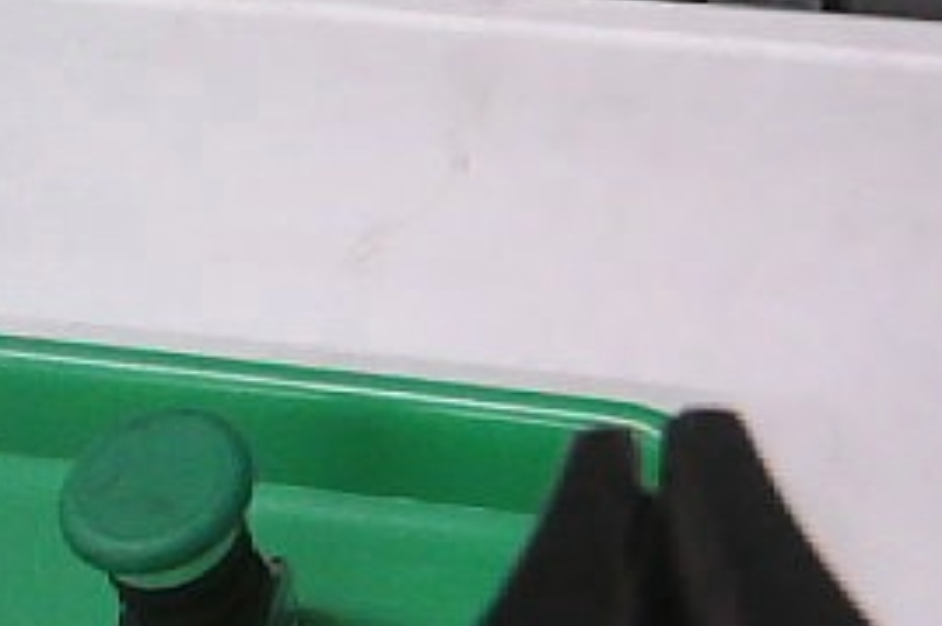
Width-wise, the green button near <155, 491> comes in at 0.037 metres.
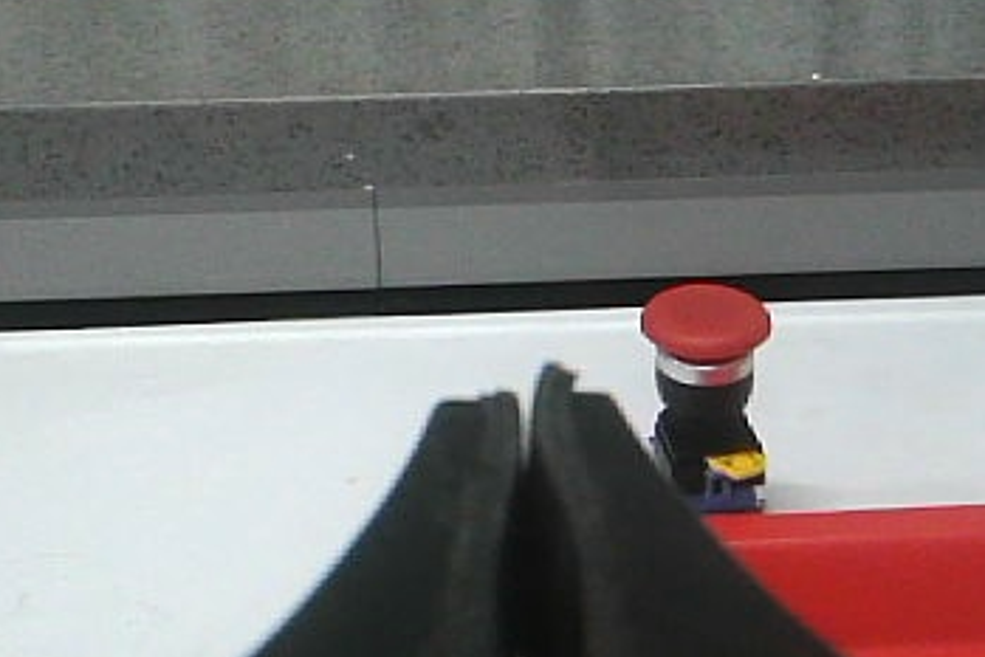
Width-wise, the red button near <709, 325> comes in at 0.037 metres.
